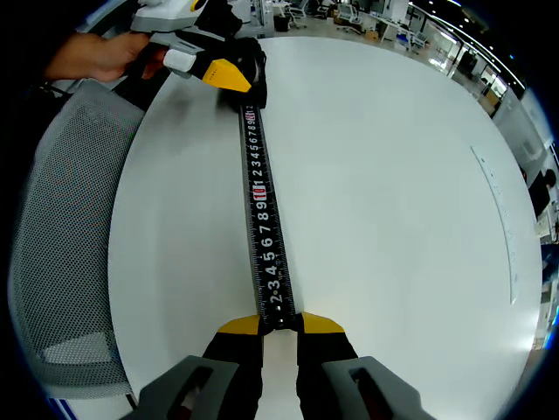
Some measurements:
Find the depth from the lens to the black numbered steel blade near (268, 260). 11.7 centimetres
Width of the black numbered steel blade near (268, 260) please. 2.1 centimetres
